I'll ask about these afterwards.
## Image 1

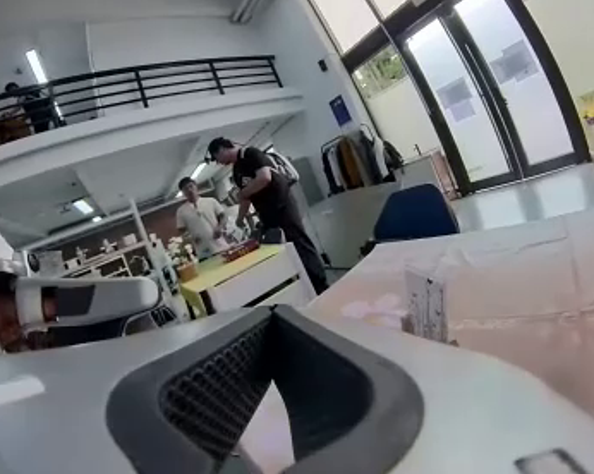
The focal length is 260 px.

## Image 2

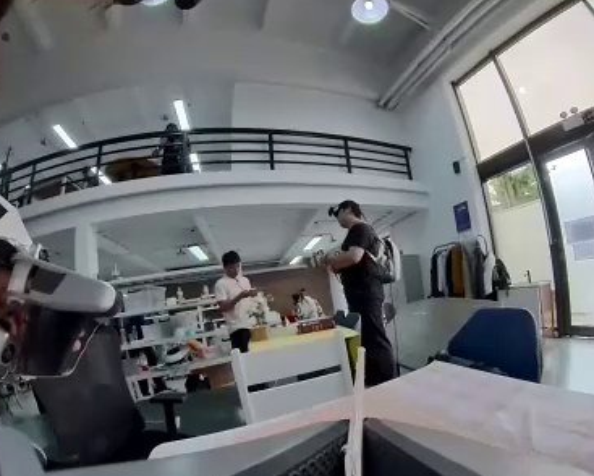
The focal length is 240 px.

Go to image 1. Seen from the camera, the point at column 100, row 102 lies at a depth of 2.8 m.
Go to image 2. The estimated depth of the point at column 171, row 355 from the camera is 3.0 m.
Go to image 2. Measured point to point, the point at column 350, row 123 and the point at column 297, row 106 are 1.0 m apart.
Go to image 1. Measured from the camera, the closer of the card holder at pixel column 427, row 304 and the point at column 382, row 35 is the card holder at pixel column 427, row 304.
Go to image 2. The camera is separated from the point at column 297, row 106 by 4.5 m.
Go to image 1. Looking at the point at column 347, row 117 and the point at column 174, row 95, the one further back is the point at column 347, row 117.
